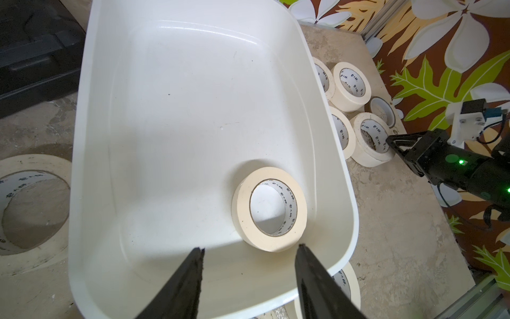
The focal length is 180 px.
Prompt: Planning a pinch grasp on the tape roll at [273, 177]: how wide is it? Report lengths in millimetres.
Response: The breadth of the tape roll at [273, 177] is about 120 mm.

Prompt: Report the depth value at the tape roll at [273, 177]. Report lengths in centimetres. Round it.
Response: From the viewpoint of this photo, the tape roll at [273, 177] is 29 cm away.

